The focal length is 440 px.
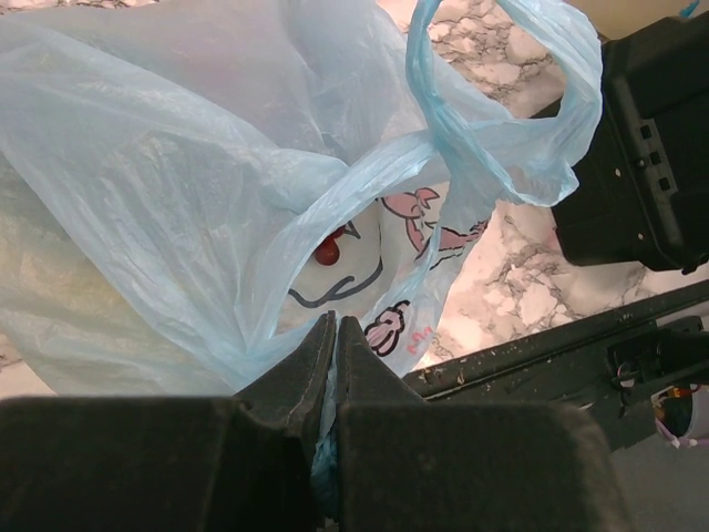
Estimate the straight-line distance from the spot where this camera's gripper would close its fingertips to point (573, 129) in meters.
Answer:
0.15

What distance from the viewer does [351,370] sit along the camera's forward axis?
0.09m

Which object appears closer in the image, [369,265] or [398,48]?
[398,48]

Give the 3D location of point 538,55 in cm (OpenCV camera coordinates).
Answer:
(22.0, -26.1, 52.1)

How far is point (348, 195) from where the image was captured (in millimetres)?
176

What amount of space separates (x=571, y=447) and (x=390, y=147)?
16.9 cm

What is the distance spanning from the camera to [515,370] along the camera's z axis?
43.6 centimetres

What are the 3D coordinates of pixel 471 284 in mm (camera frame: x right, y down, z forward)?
(111, 13, 425)

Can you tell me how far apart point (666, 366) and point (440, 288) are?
37.2 cm

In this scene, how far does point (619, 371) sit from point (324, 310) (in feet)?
1.20

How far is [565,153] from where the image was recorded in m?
0.21

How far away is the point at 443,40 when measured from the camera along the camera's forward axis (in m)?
0.45

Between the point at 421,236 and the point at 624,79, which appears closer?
the point at 421,236

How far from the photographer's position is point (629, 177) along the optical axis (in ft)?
1.27

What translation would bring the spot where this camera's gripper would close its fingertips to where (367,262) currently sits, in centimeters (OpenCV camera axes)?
(1.5, -2.7, 21.8)

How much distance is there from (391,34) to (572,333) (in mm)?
368

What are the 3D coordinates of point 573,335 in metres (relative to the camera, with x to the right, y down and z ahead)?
(0.241, 0.071, 0.480)

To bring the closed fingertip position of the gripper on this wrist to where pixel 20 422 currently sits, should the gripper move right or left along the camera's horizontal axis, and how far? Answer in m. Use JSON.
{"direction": "left", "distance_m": 0.019}

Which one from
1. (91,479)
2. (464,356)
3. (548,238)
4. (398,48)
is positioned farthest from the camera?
(548,238)

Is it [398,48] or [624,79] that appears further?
[624,79]

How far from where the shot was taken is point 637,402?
0.51m

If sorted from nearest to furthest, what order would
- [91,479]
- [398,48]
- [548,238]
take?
[91,479]
[398,48]
[548,238]

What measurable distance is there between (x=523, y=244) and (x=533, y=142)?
0.27m

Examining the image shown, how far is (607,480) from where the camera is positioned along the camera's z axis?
30 millimetres

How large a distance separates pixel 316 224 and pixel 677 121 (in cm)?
34.9

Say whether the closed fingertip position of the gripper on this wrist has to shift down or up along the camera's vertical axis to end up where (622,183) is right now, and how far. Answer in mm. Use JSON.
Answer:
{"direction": "up", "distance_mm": 100}

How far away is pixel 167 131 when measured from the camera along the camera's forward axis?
0.20 m
